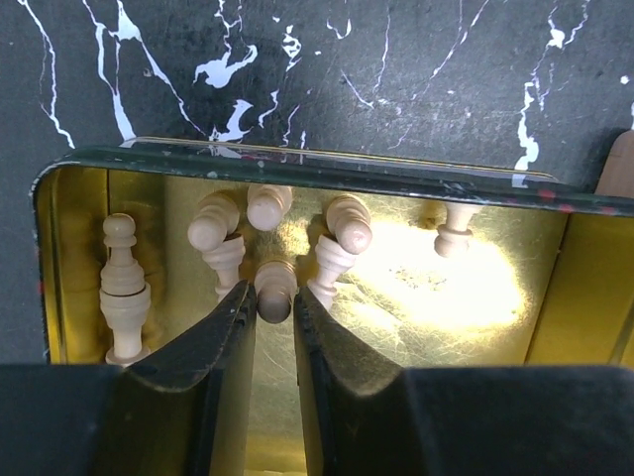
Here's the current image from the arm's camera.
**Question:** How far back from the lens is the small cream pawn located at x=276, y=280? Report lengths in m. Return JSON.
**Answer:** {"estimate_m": 0.151}

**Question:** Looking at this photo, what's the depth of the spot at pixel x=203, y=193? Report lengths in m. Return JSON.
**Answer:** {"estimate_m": 0.154}

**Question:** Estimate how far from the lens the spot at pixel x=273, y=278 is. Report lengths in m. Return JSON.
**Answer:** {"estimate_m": 0.152}

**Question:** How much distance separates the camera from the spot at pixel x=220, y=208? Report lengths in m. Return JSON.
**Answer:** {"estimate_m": 0.143}

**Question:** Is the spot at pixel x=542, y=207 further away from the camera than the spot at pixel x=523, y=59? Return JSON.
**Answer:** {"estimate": false}

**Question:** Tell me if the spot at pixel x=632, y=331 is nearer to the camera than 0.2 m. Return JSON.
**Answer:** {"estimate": true}

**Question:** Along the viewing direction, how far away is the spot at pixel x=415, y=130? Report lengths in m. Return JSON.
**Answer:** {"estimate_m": 0.156}

